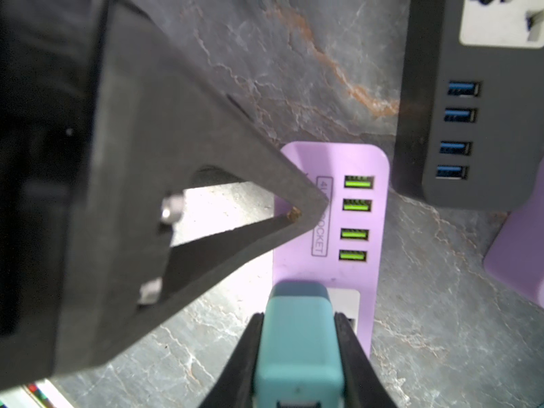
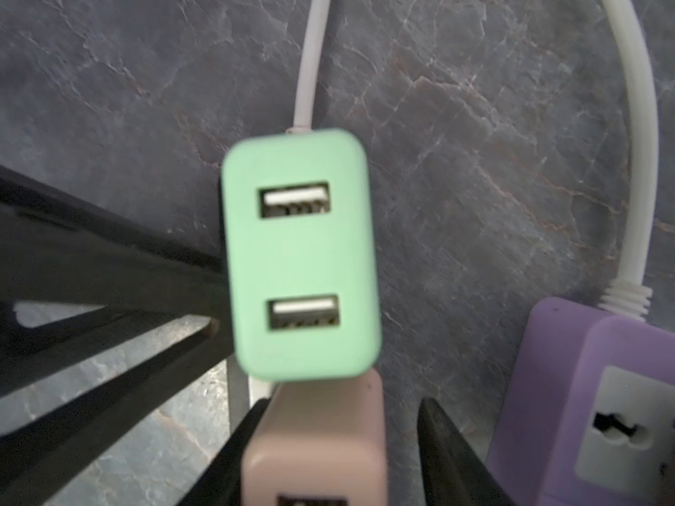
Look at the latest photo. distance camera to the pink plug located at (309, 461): 5.3 cm
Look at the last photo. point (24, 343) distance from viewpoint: 9.5 cm
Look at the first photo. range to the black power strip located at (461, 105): 8.4 cm
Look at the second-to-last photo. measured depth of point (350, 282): 10.3 cm
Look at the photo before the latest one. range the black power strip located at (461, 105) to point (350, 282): 8.3 cm
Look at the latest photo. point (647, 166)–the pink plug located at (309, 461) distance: 14.2 cm
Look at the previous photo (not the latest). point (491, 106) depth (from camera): 8.3 cm
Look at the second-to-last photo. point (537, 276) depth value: 9.6 cm
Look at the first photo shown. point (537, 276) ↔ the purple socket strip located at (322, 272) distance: 10.1 cm
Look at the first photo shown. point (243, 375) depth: 6.8 cm
